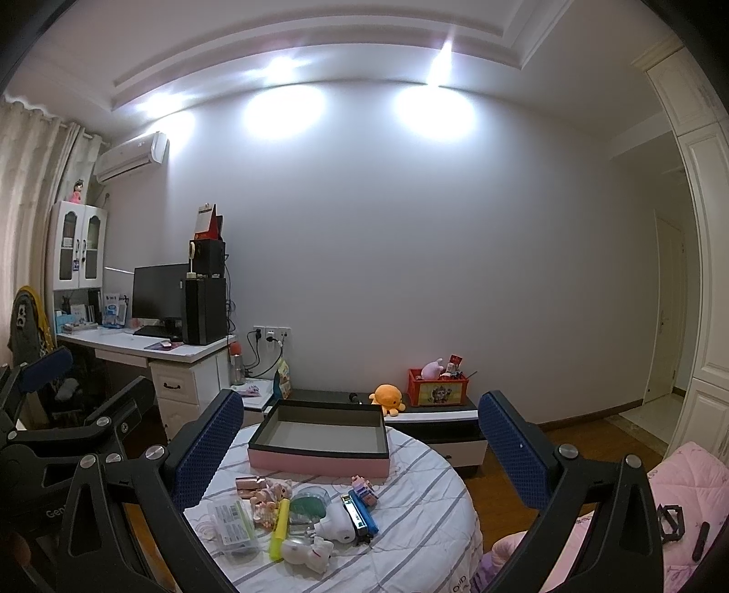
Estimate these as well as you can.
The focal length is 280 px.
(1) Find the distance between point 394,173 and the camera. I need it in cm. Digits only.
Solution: 157.4
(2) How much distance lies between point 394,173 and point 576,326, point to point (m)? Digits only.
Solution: 1.708
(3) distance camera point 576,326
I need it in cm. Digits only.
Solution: 164.4
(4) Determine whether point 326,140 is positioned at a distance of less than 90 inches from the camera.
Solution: Yes.
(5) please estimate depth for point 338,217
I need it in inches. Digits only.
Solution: 63.1
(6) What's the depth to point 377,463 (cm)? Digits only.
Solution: 47.1
